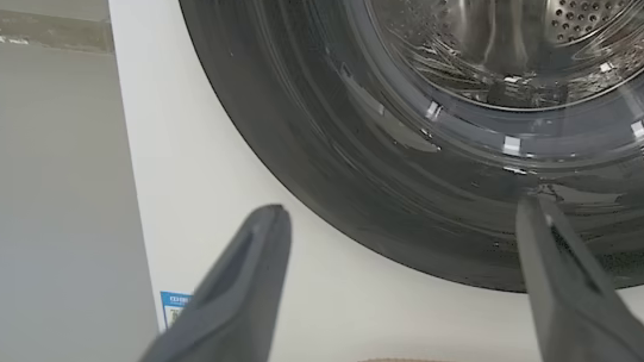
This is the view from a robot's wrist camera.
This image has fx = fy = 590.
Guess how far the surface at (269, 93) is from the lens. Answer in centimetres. roughly 38 centimetres
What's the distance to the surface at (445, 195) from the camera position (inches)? roughly 16 inches
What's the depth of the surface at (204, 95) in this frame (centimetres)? roughly 41 centimetres
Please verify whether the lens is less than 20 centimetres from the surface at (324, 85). no
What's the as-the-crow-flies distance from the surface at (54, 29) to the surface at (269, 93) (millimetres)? roughly 946 millimetres
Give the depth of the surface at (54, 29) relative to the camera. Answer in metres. roughly 1.17 metres
